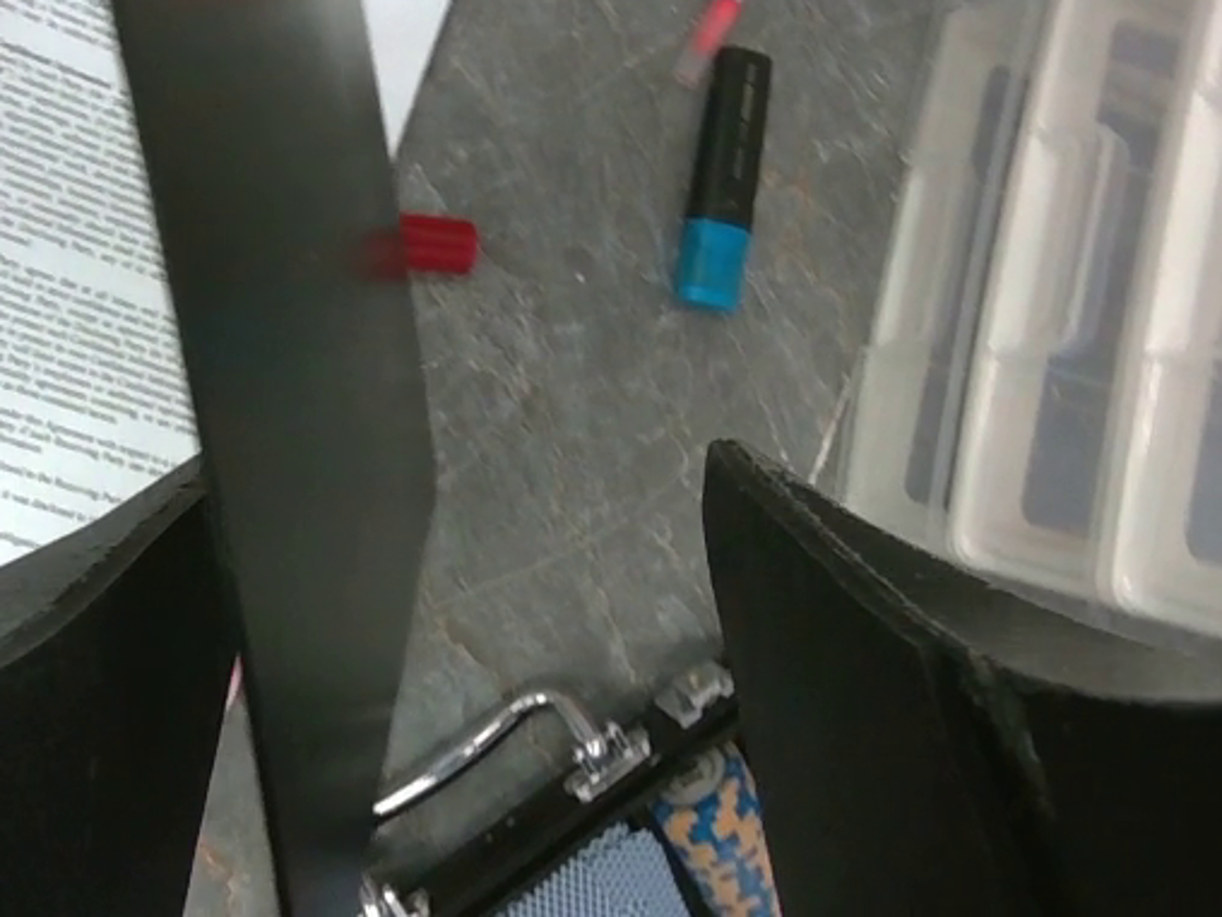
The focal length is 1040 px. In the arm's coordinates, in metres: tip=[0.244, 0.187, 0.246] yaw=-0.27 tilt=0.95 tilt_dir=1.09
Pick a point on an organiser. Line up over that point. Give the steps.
Organiser: at (1045, 364)
Spot straight below the gripper: (304, 411)
Gap right in the picture ≈ 0.242 m
Gap up in the picture ≈ 0.016 m
Picture right, in the arm's axes = (cos(yaw), sin(yaw)) = (cos(-0.27), sin(-0.27)) = (0.964, -0.267)
Picture up, in the arm's axes = (-sin(yaw), cos(yaw)) = (0.267, 0.964)
Move = gap right · picture right + gap up · picture up = 0.242 · (0.964, -0.267) + 0.016 · (0.267, 0.964) = (0.238, -0.049) m
Target = tip + move = (0.244, 0.187) + (0.238, -0.049) = (0.482, 0.138) m
Distance to move = √(0.238² + (-0.049)²) = 0.243 m
Lined up before the move (within 0.02 m)? 0.243 ≥ 0.02, so no
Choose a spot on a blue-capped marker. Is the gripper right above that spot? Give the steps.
Blue-capped marker: at (739, 75)
Spot straight below the gripper: (304, 411)
Gap right in the picture ≈ 0.169 m
Gap up in the picture ≈ 0.133 m
Picture right, in the arm's axes = (cos(yaw), sin(yaw)) = (cos(-0.27), sin(-0.27)) = (0.964, -0.267)
Picture up, in the arm's axes = (-sin(yaw), cos(yaw)) = (0.267, 0.964)
Move = gap right · picture right + gap up · picture up = 0.169 · (0.964, -0.267) + 0.133 · (0.267, 0.964) = (0.198, 0.083) m
Target = tip + move = (0.244, 0.187) + (0.198, 0.083) = (0.442, 0.270) m
Distance to move = √(0.198² + 0.083²) = 0.215 m
Lined up (within 0.02 m)? 0.215 ≥ 0.02, so no
